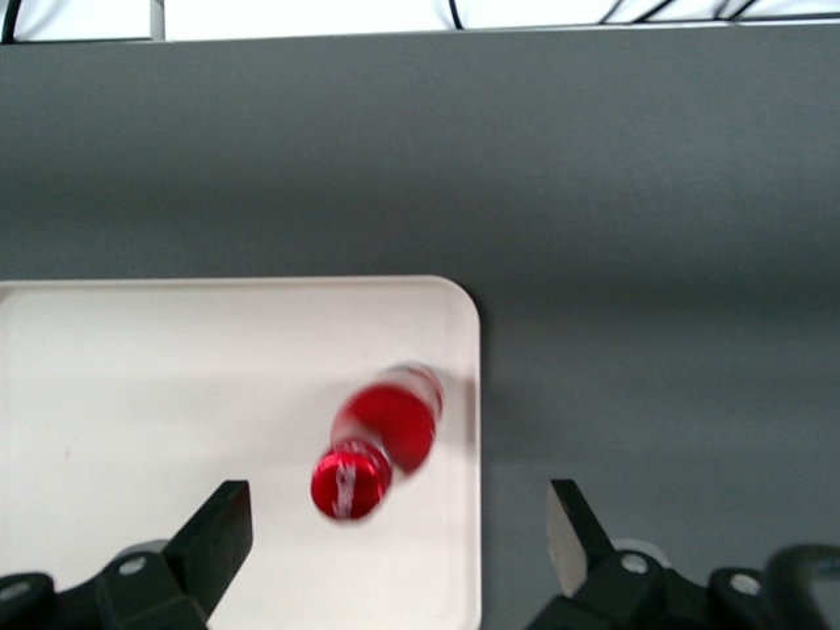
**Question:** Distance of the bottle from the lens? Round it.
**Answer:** approximately 9 inches

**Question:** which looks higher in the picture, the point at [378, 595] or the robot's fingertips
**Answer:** the robot's fingertips

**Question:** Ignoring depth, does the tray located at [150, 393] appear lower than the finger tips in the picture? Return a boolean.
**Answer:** false

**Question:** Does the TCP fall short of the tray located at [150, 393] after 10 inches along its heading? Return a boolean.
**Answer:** false

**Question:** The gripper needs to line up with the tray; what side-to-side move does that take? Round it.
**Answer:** left 8 inches

